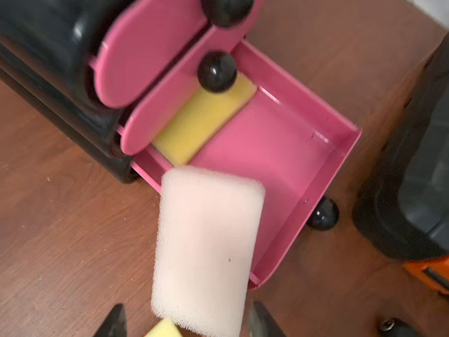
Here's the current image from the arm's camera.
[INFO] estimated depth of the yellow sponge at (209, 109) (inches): 10.7
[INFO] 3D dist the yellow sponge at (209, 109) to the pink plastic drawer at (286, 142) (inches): 3.5
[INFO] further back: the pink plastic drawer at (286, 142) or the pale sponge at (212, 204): pink plastic drawer
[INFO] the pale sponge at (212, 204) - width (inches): 2.6
